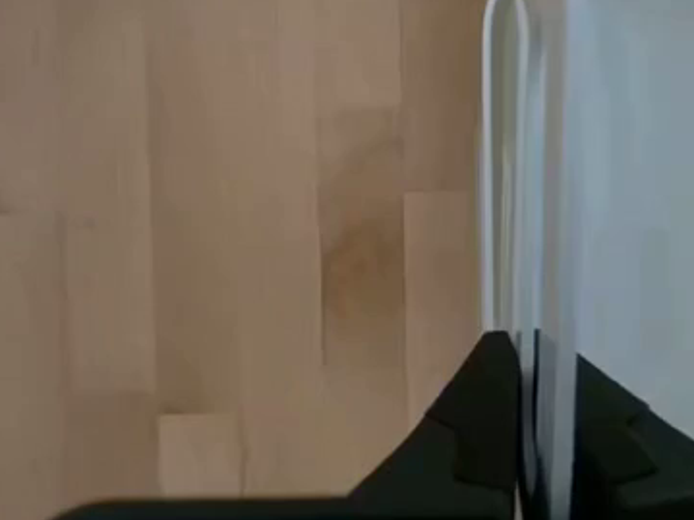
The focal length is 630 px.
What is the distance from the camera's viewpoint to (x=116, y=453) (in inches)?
14.77

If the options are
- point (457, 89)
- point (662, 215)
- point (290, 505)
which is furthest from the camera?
point (457, 89)

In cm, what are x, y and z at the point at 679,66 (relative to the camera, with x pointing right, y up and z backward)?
(8.6, 5.1, -15.2)

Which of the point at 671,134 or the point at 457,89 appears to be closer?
the point at 671,134

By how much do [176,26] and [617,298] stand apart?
0.301 meters

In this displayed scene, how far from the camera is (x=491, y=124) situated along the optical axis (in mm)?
348

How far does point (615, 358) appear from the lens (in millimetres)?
149

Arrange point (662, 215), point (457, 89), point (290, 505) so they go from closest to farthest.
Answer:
point (290, 505) < point (662, 215) < point (457, 89)

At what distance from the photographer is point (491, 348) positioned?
94mm

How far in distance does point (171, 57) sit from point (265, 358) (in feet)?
0.572

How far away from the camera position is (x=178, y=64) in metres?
0.366

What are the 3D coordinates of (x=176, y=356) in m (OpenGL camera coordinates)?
(-0.092, -0.054, -0.370)

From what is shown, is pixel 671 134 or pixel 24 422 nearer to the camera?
pixel 671 134

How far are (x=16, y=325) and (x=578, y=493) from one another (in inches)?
14.66

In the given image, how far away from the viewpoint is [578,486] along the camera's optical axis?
0.219ft

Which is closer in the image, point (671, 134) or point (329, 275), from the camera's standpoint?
point (671, 134)

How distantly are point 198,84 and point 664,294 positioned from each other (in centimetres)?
28.9

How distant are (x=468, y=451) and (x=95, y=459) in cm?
35.9

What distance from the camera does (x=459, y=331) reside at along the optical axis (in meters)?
0.354

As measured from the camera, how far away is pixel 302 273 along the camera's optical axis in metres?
0.362

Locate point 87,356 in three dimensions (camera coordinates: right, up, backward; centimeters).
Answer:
(-14.1, -5.4, -37.5)

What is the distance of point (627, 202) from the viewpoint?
5.97 inches

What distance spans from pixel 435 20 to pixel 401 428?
0.232 m
